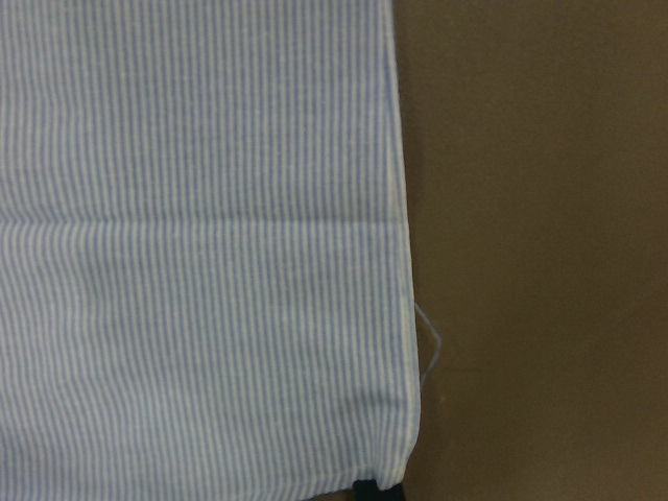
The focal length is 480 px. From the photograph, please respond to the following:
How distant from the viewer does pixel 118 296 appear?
0.147 metres

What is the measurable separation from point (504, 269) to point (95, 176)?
0.412 feet

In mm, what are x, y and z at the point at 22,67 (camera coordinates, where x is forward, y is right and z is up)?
(141, -92, 53)

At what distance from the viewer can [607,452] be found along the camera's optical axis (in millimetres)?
152

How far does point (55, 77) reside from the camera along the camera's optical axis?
0.140m

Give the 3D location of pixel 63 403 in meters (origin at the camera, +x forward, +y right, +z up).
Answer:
(0.152, -0.086, -0.049)

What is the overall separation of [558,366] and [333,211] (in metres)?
0.085

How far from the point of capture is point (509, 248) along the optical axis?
0.145 metres

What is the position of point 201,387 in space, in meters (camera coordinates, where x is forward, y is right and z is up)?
(0.150, -0.041, -0.043)

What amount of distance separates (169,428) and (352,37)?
0.131 meters

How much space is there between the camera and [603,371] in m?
0.149

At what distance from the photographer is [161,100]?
14.1 cm

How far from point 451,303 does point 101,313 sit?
0.352 feet

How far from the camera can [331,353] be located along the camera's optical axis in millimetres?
146

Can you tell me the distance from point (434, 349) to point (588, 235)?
0.057 m

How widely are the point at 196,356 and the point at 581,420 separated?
0.122 meters

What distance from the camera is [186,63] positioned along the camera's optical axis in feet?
0.456

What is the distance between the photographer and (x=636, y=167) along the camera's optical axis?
0.141 meters
